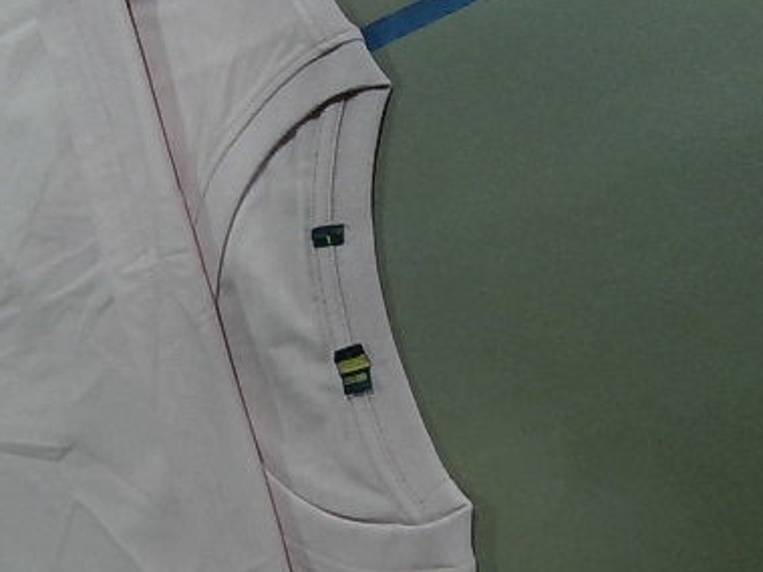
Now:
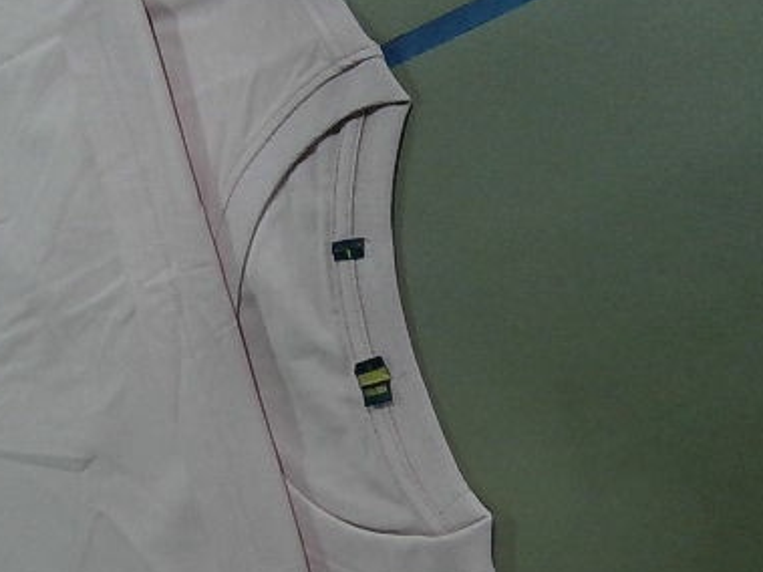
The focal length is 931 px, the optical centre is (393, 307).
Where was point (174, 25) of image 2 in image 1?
[152, 8]
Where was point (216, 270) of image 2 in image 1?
[194, 257]
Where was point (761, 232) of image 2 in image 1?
[744, 218]
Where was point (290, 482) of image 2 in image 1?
[270, 471]
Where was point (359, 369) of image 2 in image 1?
[338, 357]
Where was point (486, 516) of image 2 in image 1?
[466, 505]
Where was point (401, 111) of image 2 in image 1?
[382, 95]
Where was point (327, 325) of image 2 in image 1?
[306, 312]
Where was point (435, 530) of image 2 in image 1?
[415, 519]
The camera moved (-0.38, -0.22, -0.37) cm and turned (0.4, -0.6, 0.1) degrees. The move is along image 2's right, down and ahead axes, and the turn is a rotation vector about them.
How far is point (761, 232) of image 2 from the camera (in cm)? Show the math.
In image 1: (744, 218)
Lens distortion: small
With the camera's turn undone = (744, 218) rotated by (-0.4, 0.6, -0.1) degrees = (755, 224)
Shift in y = 224 - 232 = -8 px, too small to triangulate
Depth by eye ≈ 29.4 cm
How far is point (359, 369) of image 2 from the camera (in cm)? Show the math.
In image 1: (338, 357)
Lens distortion: small
With the camera's turn undone = (338, 357) rotated by (-0.4, 0.6, -0.1) degrees = (348, 364)
Shift in x = 348 - 359 = -11 px
Pixels from centre = 348 - 393 = -45 px
Depth = (focal length · move right - pixels from centre · move ahead) / shift = (931 · (-0.38) - (-45) · (-0.37)) / (-11) = (-353.78 - 16.65) / (-11) = -370.43 / (-11) = 33.7 cm
